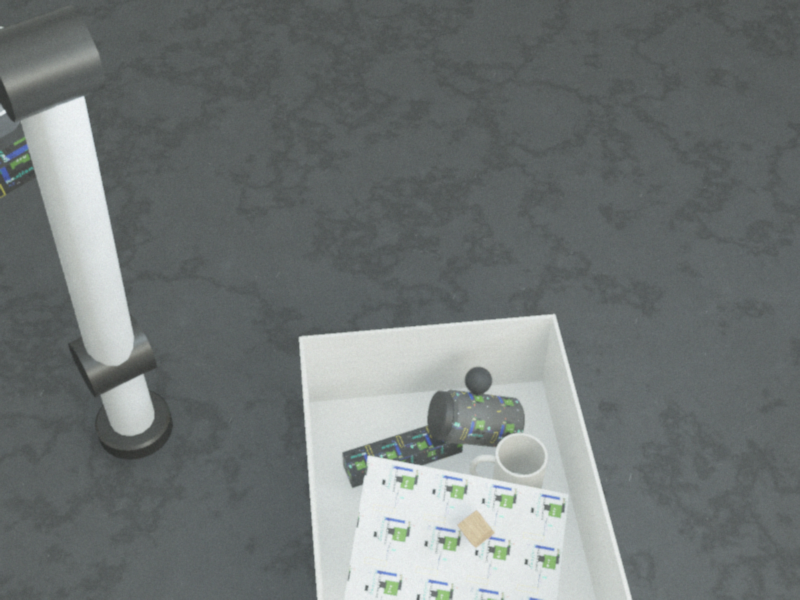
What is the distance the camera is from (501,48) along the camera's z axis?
8.066 ft

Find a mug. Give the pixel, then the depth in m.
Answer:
(516, 460), 1.706 m

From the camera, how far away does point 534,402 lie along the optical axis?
182.7cm

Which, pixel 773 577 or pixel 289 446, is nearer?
pixel 773 577

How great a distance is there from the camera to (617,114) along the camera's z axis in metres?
2.311

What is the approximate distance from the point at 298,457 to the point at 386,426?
151mm

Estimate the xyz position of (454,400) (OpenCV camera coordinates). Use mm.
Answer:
(82, 152, 1674)

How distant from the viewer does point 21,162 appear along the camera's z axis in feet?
5.470

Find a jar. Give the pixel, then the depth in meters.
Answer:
(474, 418), 1.670 meters

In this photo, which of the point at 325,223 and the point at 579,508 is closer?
the point at 579,508

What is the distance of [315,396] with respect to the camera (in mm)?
1816

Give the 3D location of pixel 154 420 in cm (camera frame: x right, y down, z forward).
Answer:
(-39.1, 19.2, 176.4)

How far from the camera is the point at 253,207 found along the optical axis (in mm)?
2129

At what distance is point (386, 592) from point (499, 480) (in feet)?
0.822

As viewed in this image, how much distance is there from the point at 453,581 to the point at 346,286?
0.646m

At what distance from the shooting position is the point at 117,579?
162.3cm

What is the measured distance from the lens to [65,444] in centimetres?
177.6

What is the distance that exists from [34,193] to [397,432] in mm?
901

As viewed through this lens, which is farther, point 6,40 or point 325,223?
point 325,223
